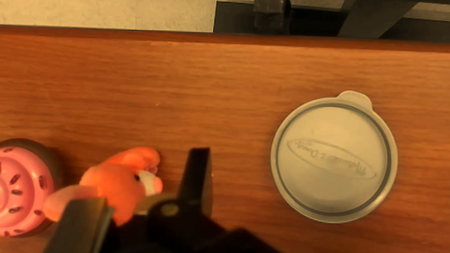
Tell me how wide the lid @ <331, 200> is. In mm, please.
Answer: 68 mm.
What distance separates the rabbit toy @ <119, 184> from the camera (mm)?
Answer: 204 mm.
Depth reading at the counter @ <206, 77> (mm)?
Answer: 261 mm.
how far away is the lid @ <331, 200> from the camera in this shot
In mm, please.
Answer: 250 mm.
